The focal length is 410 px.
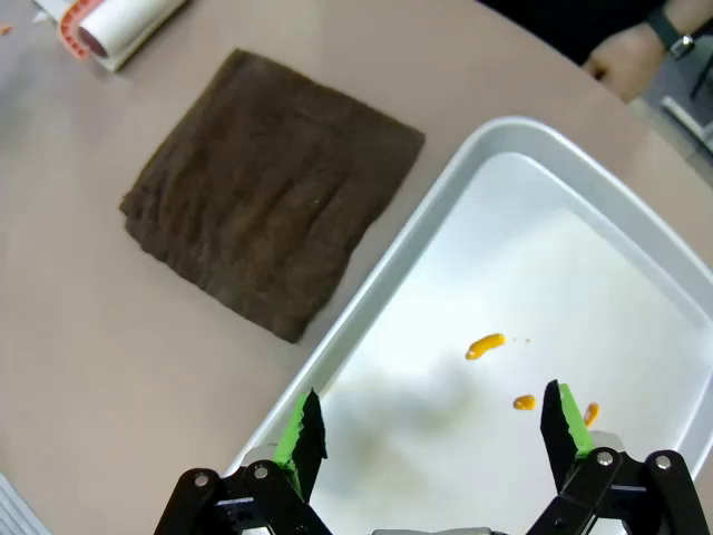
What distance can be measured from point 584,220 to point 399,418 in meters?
0.187

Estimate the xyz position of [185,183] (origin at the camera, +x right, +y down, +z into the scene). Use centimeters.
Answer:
(-11.2, -6.5, 25.5)

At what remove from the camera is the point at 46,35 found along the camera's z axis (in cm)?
30.5

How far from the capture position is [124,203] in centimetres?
25.9

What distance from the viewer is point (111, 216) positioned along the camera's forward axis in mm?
263

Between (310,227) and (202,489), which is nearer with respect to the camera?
(202,489)

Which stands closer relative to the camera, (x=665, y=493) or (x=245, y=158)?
(x=665, y=493)

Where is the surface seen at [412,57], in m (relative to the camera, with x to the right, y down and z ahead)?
(0.048, -0.171, 0.278)

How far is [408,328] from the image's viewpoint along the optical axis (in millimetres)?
245

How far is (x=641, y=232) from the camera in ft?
0.804

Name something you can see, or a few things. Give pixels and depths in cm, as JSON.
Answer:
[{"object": "brown cloth", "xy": [266, 188], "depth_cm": 25.3}, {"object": "silver tray", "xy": [579, 290], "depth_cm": 24.7}]

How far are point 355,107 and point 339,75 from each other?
0.038 m

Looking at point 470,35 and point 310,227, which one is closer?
point 310,227

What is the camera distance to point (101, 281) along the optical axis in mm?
255

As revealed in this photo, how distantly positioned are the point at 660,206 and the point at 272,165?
0.300 m

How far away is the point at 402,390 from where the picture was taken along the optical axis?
0.239 meters

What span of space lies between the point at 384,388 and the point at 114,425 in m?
0.189

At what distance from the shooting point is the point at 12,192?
27.2 cm
